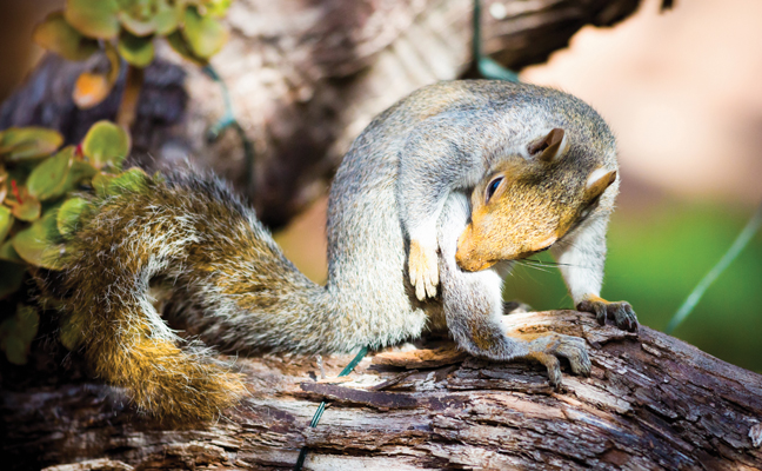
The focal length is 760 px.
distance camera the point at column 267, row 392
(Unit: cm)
32.2 centimeters
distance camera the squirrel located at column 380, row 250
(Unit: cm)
32.9 centimeters
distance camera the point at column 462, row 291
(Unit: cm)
30.4 centimeters
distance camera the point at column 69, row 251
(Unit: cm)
32.2 centimeters
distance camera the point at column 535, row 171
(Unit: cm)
29.6 centimeters
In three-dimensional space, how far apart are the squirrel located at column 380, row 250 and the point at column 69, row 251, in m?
0.132 meters
